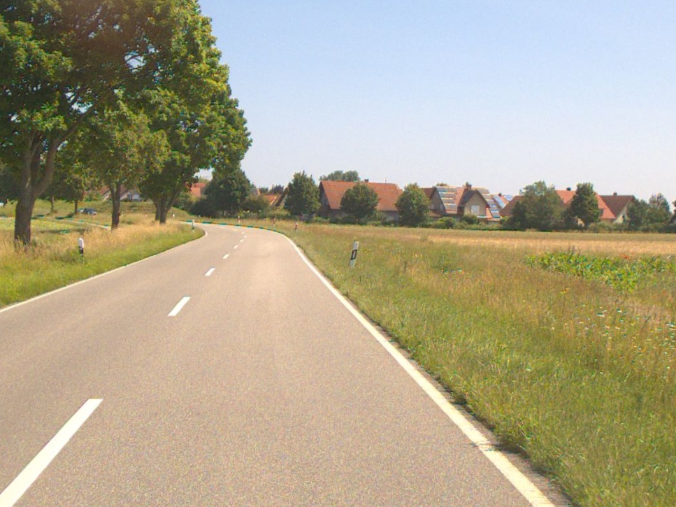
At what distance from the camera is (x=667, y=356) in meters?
10.4

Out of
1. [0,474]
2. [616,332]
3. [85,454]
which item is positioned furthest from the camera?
[616,332]

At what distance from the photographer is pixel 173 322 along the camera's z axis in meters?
16.1

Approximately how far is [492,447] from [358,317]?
9.89m

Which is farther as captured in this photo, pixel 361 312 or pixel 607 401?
pixel 361 312

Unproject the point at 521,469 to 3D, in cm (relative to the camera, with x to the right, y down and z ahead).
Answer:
(114, 127, 709)

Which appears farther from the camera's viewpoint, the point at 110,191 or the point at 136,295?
the point at 110,191

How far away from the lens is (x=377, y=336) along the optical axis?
14874mm

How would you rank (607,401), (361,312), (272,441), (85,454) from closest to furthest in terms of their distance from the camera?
(85,454)
(272,441)
(607,401)
(361,312)

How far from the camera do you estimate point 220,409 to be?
9.12 metres

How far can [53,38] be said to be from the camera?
3226 cm

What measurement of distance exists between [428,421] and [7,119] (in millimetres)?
28513

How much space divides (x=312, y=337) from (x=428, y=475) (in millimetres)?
7794

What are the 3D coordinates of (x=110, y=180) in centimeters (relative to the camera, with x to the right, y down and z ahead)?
(-1265, -386, 6236)

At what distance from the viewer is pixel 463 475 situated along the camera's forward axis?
22.8 ft

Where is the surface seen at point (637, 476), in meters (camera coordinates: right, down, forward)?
(1.60, 1.13, 6.14)

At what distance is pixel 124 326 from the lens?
15666mm

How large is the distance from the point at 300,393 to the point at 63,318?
7767 mm

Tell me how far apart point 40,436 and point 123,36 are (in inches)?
1057

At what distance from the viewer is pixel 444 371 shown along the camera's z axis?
10.8 metres

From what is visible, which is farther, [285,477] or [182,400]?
[182,400]

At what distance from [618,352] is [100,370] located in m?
5.29

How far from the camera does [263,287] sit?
24.6 metres
